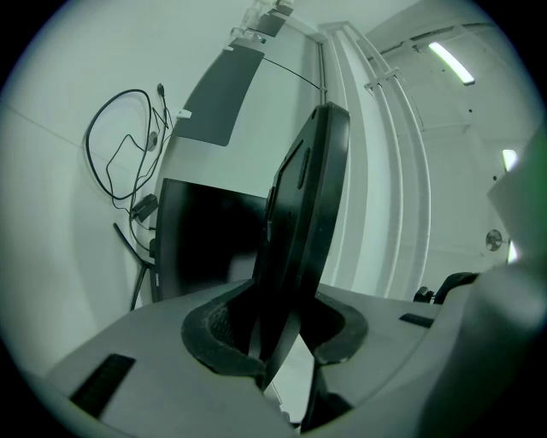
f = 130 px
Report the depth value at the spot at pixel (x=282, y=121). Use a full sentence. The distance between the lens and the spot at pixel (x=282, y=121) is 889mm.
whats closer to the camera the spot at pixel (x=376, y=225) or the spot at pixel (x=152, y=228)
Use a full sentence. Out of the spot at pixel (x=376, y=225) and the spot at pixel (x=152, y=228), closest to the camera is the spot at pixel (x=152, y=228).
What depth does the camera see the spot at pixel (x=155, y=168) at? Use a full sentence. Seen from the camera, the spot at pixel (x=155, y=168) lies at a depth of 340mm.
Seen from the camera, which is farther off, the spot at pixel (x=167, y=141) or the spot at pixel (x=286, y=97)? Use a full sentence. Between the spot at pixel (x=167, y=141) and the spot at pixel (x=286, y=97), the object deeper in the scene is the spot at pixel (x=286, y=97).
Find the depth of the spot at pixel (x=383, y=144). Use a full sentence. From the lens, the spot at pixel (x=383, y=144) is about 794mm away.
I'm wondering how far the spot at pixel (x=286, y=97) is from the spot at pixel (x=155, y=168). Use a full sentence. The straight-line distance between the spot at pixel (x=155, y=168) and the spot at pixel (x=286, y=97) is 1177mm.
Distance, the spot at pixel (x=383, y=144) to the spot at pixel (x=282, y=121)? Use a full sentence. The spot at pixel (x=383, y=144) and the spot at pixel (x=282, y=121) sit about 860mm from each other.
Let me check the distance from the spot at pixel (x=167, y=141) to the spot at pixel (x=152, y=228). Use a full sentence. The spot at pixel (x=152, y=228) lies at a distance from the spot at pixel (x=167, y=141) of about 332mm.
